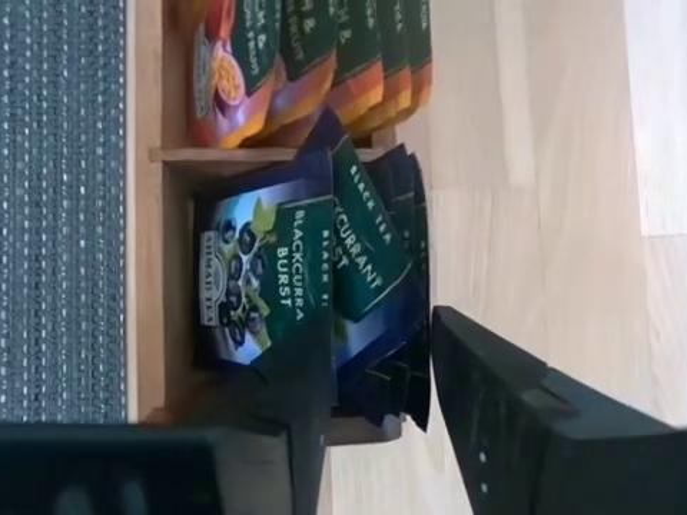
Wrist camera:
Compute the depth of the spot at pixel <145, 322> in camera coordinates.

13.1cm.

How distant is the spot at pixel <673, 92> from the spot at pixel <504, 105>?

8.1cm.

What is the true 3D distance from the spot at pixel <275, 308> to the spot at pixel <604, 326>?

15.5cm.

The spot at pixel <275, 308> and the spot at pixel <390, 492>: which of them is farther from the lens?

The spot at pixel <390, 492>.

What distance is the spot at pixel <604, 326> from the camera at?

20.3cm.

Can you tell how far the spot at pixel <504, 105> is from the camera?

20.4cm.

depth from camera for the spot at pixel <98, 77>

18.1cm.

